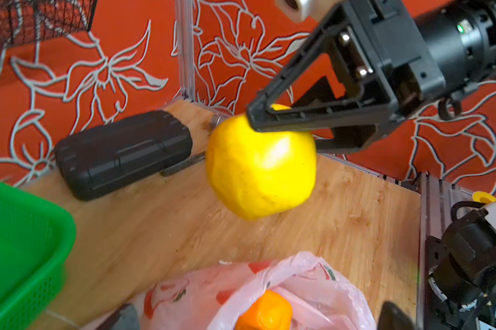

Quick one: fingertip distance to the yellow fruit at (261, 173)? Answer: About 85 mm.
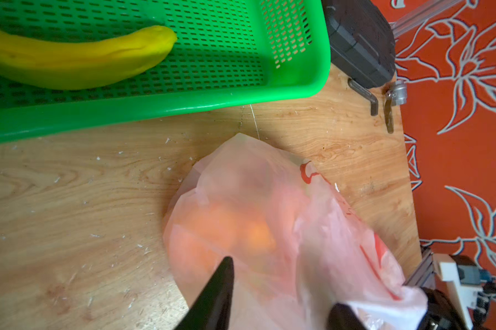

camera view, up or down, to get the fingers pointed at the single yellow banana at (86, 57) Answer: Up.
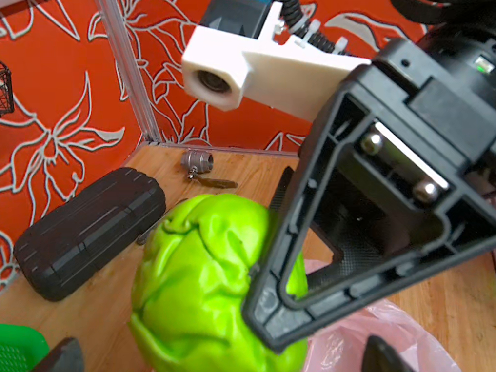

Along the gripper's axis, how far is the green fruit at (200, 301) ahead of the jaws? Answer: About 11 mm.
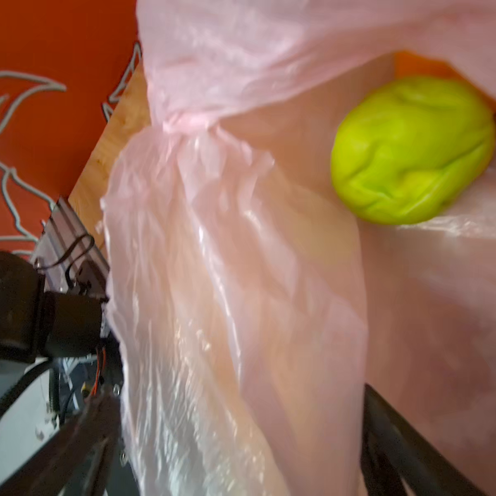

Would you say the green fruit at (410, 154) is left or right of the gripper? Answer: Right.
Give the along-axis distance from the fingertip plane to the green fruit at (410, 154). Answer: About 58 mm.
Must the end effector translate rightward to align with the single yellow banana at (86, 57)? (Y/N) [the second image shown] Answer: N.
